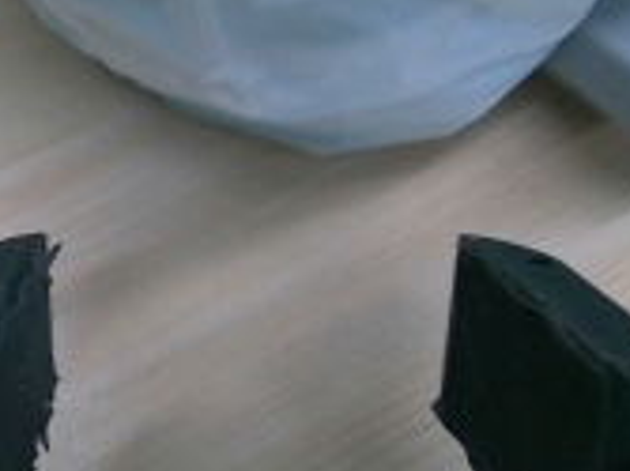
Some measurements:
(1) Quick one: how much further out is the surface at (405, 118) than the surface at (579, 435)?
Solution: about 1.7 inches
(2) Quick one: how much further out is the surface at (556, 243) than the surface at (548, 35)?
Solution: about 0.8 inches
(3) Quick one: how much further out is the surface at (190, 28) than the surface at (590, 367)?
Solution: about 1.0 inches
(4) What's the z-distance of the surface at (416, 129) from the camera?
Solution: about 5.0 inches
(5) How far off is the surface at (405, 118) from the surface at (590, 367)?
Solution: about 2.1 inches
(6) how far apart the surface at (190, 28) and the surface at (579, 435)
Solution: about 2.5 inches
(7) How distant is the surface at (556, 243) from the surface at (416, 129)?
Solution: about 1.3 inches
